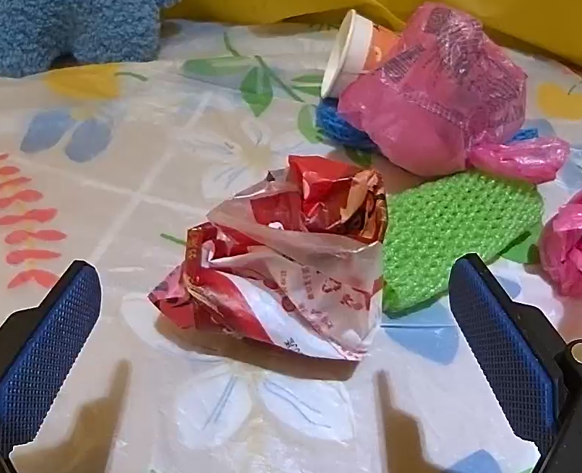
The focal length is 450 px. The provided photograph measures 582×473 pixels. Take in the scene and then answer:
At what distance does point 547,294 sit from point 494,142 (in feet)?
0.314

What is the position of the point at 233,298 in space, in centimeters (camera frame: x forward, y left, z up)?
(15.3, 2.0, -2.2)

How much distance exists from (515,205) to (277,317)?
6.10 inches

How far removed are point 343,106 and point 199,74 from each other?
0.447ft

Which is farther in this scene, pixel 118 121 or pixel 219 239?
pixel 118 121

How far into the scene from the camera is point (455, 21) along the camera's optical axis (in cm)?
20.4

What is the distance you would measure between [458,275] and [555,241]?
141 mm

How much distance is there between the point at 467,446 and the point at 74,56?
39.5 centimetres

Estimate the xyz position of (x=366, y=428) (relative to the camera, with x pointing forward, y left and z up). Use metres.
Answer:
(0.163, -0.030, -0.078)

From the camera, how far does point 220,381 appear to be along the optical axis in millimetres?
171

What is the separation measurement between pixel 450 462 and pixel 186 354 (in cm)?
11.6

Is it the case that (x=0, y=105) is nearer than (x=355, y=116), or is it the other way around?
(x=355, y=116)

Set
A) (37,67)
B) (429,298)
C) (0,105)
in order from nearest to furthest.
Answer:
1. (429,298)
2. (0,105)
3. (37,67)

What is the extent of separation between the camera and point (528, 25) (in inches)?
15.02

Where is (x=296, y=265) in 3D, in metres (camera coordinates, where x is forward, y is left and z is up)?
(0.148, -0.002, -0.010)

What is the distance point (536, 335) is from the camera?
8.0 cm

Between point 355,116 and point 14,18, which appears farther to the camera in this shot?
point 14,18

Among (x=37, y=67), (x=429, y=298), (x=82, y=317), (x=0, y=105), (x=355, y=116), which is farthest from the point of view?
(x=37, y=67)

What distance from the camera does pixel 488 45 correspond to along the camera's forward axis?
221mm

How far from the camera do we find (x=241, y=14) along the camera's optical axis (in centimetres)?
37.9

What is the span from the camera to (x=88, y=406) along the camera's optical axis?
0.497ft

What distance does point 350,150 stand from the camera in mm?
294

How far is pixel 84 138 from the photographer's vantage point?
26.8 cm
